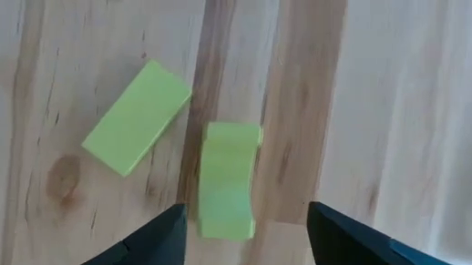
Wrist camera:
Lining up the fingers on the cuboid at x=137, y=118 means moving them 5.7 cm to the left and 2.3 cm up.
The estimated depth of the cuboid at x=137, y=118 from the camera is 16.0 cm.
